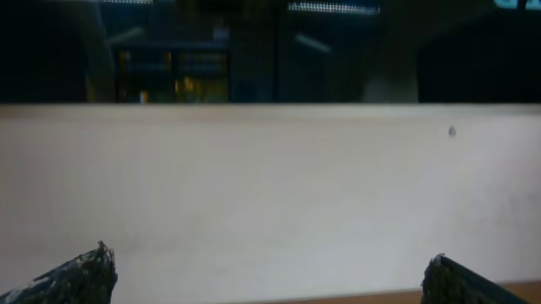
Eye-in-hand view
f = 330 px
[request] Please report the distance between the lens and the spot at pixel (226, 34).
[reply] About 49.2 centimetres
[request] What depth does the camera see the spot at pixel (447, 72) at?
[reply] About 54.2 centimetres
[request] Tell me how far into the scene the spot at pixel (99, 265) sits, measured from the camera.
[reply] About 8.7 centimetres
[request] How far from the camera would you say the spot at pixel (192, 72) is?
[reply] About 49.0 centimetres
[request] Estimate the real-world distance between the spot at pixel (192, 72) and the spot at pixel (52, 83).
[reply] About 19.2 centimetres
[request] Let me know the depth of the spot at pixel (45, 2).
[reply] About 45.5 centimetres
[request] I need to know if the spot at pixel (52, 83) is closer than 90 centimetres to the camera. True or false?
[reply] True
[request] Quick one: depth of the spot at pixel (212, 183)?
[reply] About 50.6 centimetres
